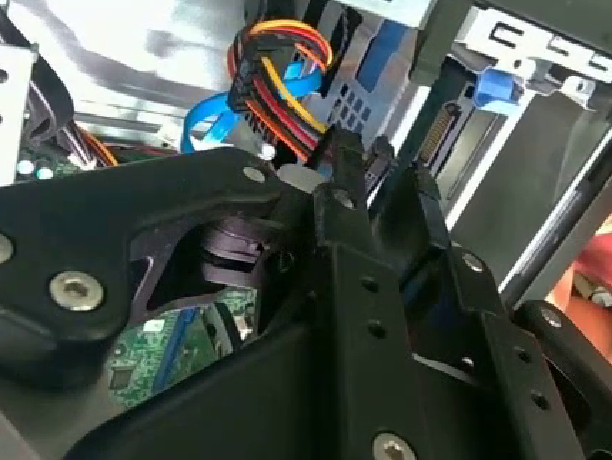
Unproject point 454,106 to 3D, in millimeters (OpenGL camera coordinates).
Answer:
(51, 43, -191)

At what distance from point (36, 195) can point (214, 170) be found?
0.034 meters

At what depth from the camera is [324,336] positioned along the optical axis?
0.267ft

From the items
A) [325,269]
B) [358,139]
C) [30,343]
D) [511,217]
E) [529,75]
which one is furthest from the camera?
[511,217]

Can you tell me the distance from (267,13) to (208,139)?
6.6cm

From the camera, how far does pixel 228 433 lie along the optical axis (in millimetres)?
66

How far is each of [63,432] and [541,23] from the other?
0.151 m

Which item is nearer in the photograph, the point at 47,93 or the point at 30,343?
the point at 30,343

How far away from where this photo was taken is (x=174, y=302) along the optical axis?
0.107m

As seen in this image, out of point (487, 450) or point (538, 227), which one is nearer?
point (487, 450)

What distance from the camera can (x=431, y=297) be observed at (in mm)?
120

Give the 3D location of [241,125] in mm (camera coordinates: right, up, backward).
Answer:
(-32, 53, -284)

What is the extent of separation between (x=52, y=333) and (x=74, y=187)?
29mm

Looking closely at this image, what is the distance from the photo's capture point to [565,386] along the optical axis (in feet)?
0.344

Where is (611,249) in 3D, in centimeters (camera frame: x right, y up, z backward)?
(37.7, -2.4, -67.9)

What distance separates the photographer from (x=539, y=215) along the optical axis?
0.234m

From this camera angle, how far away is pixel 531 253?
23.9 centimetres

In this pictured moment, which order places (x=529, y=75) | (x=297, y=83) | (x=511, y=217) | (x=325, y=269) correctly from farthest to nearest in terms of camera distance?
(x=511, y=217) > (x=297, y=83) > (x=529, y=75) > (x=325, y=269)

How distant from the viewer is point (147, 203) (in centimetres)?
9.0

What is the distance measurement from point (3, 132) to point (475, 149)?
0.152 meters

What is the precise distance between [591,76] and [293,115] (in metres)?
0.102

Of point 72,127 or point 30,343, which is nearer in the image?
point 30,343

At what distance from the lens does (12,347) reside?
0.065 m
